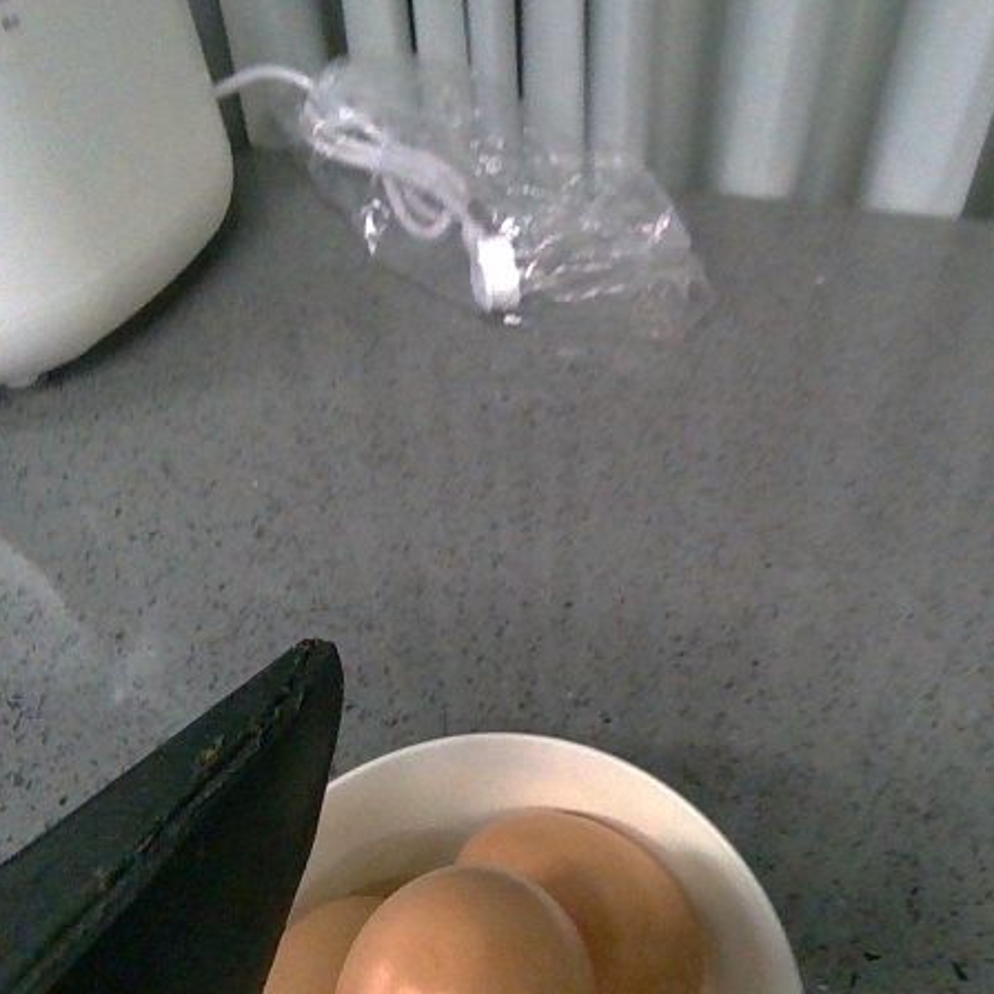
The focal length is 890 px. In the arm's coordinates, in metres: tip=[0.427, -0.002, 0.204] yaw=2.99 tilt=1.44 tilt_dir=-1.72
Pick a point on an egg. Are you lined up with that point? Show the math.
Egg: pixel (467, 928)
Spot straight below the gripper: below the picture
Error right in the picture ≈ -0.029 m
Error up in the picture ≈ -0.004 m
Picture right, in the arm's axes = (cos(yaw), sin(yaw)) = (cos(2.99), sin(2.99)) = (-0.989, 0.151)
Picture up, in the arm's axes = (-sin(yaw), cos(yaw)) = (-0.151, -0.989)
Move = error right · picture right + error up · picture up = -0.029 · (-0.989, 0.151) + (-0.004) · (-0.151, -0.989) = (0.029, 0.000) m
New position = tip + move = (0.427, -0.002) + (0.029, 0.000) = (0.456, -0.002) m
Length of the move = √(0.029² + 0.000²) = 0.029 m
Lined up (within 0.02 m)? 0.029 ≥ 0.02, so no
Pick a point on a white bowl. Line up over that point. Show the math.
White bowl: pixel (398, 817)
Spot straight below the gripper: below the picture
Error right in the picture ≈ -0.053 m
Error up in the picture ≈ 0.038 m
Picture right, in the arm's axes = (cos(yaw), sin(yaw)) = (cos(2.99), sin(2.99)) = (-0.989, 0.151)
Picture up, in the arm's axes = (-sin(yaw), cos(yaw)) = (-0.151, -0.989)
Move = error right · picture right + error up · picture up = -0.053 · (-0.989, 0.151) + 0.038 · (-0.151, -0.989) = (0.047, -0.046) m
New position = tip + move = (0.427, -0.002) + (0.047, -0.046) = (0.474, -0.048) m
Length of the move = √(0.047² + (-0.046)²) = 0.066 m
Lined up to begin with (within 0.02 m)? 0.066 ≥ 0.02, so no
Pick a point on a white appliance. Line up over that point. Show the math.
White appliance: pixel (67, 163)
Spot straight below the gripper: below the picture
Error right in the picture ≈ -0.198 m
Error up in the picture ≈ 0.236 m
Picture right, in the arm's axes = (cos(yaw), sin(yaw)) = (cos(2.99), sin(2.99)) = (-0.989, 0.151)
Picture up, in the arm's axes = (-sin(yaw), cos(yaw)) = (-0.151, -0.989)
Move = error right · picture right + error up · picture up = -0.198 · (-0.989, 0.151) + 0.236 · (-0.151, -0.989) = (0.160, -0.263) m
New position = tip + move = (0.427, -0.002) + (0.160, -0.263) = (0.587, -0.265) m
Length of the move = √(0.160² + (-0.263)²) = 0.308 m
Lined up to begin with (within 0.02 m)? 0.308 ≥ 0.02, so no
